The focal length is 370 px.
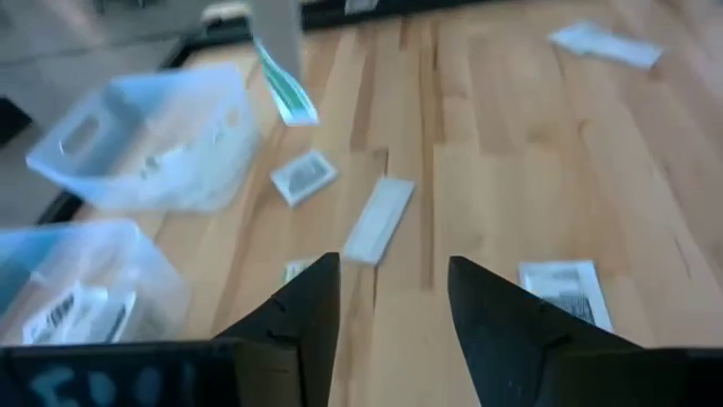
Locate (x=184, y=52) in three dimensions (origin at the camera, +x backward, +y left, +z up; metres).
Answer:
(-0.601, 0.298, 0.255)

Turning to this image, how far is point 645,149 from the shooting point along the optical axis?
0.301m

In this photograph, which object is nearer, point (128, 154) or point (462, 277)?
point (462, 277)

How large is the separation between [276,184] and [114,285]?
17.5cm

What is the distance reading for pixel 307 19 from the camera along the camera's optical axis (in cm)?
56.3

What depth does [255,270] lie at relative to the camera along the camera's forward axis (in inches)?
12.31

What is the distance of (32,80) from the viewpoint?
2886 millimetres

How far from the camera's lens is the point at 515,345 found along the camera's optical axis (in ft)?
0.225

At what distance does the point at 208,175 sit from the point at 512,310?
0.320m

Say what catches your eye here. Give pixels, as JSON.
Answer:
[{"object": "narrow strip packet", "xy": [282, 84]}]

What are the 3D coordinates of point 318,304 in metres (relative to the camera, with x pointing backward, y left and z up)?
(-0.074, 0.010, -0.020)

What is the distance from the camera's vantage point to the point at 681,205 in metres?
0.265

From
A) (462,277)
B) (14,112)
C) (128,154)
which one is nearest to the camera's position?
(462,277)

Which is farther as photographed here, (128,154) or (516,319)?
(128,154)

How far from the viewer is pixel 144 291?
0.839 ft

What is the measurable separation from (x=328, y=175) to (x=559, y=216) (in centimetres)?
20.7

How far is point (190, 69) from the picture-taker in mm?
580

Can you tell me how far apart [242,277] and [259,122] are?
0.214m
